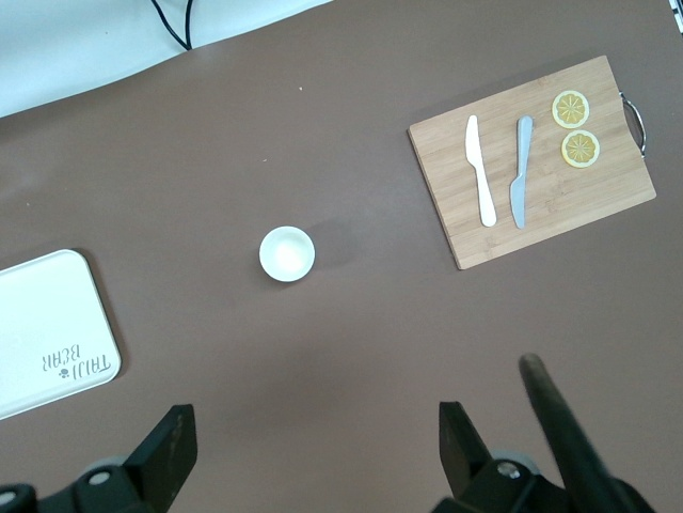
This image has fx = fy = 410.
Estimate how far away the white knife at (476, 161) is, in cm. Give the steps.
True span ≈ 16.7 cm
Edge pixels: (468, 119), (489, 225)
Span in the image = √((489 - 468)² + (225 - 119)²) = 108 px
Depth = focal length · true span / span in the image = 410 · 16.7 / 108 = 63.4 cm
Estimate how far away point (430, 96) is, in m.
0.652
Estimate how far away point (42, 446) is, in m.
0.652
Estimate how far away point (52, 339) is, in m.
0.650
